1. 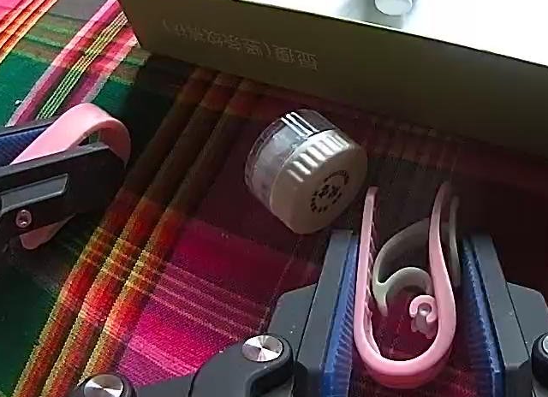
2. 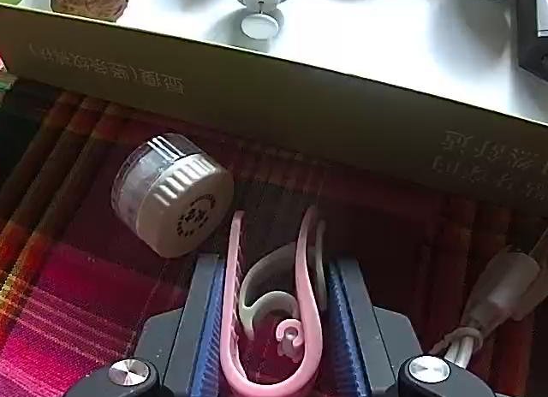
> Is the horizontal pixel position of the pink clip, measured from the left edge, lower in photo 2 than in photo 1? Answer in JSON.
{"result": "yes"}
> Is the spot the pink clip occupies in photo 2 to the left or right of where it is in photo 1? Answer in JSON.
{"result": "left"}
